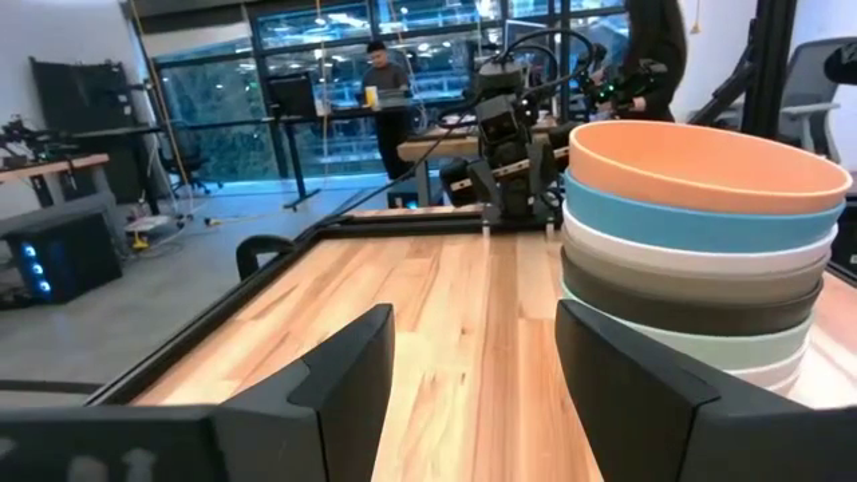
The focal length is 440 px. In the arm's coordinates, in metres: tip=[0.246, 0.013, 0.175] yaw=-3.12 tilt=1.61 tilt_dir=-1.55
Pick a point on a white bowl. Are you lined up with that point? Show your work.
White bowl: pixel (700, 263)
Spot straight below the gripper: below the picture
Error right in the picture ≈ 0.121 m
Error up in the picture ≈ 0.104 m
Picture right, in the arm's axes = (cos(yaw), sin(yaw)) = (cos(-3.12), sin(-3.12)) = (-1.000, -0.022)
Picture up, in the arm's axes = (-sin(yaw), cos(yaw)) = (0.022, -1.000)
Move = error right × picture right + error up × picture up = 0.121 × (-1.000, -0.022) + 0.104 × (0.022, -1.000) = (-0.119, -0.107) m
Target = tip + move = (0.246, 0.013) + (-0.119, -0.107) = (0.127, -0.094) m
Length of the move = √((-0.119)² + (-0.107)²) = 0.160 m
Lined up (within 0.02 m)? 0.160 ≥ 0.02, so no
